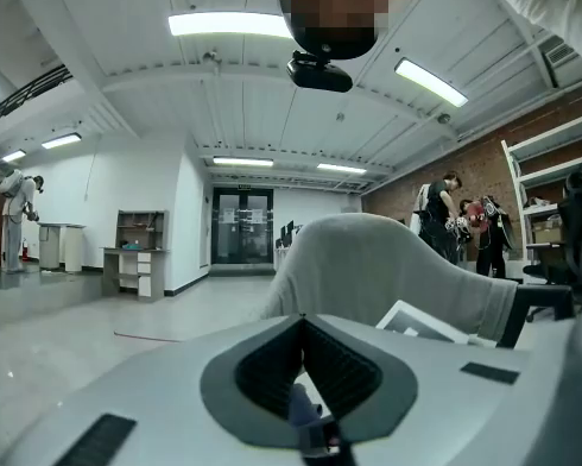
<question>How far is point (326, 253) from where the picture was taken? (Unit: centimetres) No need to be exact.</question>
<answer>Roughly 33 centimeters.</answer>
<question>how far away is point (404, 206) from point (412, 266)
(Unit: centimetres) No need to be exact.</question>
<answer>Roughly 464 centimeters.</answer>
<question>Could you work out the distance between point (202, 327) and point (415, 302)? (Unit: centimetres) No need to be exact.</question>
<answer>Roughly 198 centimeters.</answer>
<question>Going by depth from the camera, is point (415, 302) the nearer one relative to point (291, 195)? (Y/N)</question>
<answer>Y.</answer>
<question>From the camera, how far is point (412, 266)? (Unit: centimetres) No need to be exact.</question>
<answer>Roughly 33 centimeters.</answer>
